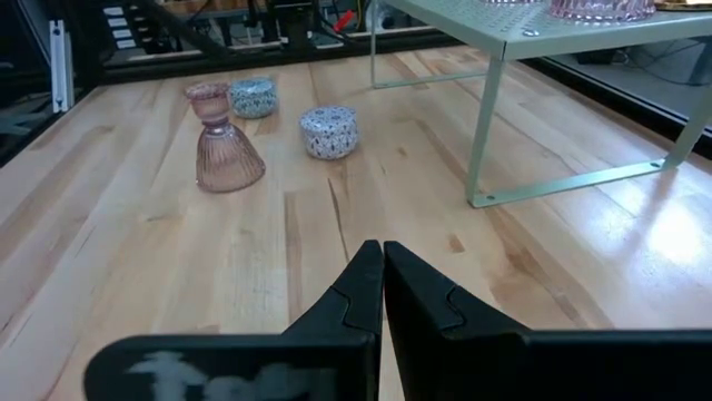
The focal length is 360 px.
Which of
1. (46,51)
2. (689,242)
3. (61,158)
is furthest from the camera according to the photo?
(46,51)

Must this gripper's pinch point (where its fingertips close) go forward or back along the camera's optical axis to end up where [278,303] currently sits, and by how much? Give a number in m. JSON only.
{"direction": "forward", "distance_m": 0.131}

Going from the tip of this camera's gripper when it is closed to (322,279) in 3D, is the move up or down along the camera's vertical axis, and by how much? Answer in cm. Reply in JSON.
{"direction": "down", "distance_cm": 3.8}

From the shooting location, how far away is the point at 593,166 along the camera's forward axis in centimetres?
35.0

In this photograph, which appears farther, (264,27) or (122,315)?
(264,27)

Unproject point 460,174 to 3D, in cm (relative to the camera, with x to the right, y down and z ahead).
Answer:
(10.1, -2.4, 35.0)

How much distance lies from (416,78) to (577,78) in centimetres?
22.6

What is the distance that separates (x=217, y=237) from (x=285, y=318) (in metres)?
0.10

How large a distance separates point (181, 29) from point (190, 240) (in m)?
0.49

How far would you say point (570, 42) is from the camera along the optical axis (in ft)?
0.76

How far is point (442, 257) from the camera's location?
0.872ft

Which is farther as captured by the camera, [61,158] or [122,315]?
[61,158]

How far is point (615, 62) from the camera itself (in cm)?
298.0

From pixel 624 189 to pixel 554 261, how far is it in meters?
0.12

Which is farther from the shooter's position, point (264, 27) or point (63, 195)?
point (264, 27)

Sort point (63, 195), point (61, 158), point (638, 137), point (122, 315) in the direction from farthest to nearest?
point (61, 158), point (638, 137), point (63, 195), point (122, 315)

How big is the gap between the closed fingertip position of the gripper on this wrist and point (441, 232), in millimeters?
188

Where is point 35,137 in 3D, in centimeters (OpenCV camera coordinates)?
(-42.5, -8.1, 47.7)

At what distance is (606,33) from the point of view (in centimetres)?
23.4

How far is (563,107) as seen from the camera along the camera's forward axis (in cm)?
46.1

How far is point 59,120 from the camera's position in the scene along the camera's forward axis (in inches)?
20.33

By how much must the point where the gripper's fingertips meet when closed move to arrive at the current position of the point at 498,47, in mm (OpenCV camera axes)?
(80, -114, 119)

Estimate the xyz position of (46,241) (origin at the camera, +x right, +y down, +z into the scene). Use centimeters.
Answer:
(-26.2, 3.6, 30.4)

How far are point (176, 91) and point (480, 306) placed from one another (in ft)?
2.10

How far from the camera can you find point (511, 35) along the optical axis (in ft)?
0.75

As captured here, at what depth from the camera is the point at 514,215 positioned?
0.981ft

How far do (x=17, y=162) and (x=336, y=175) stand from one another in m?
0.38
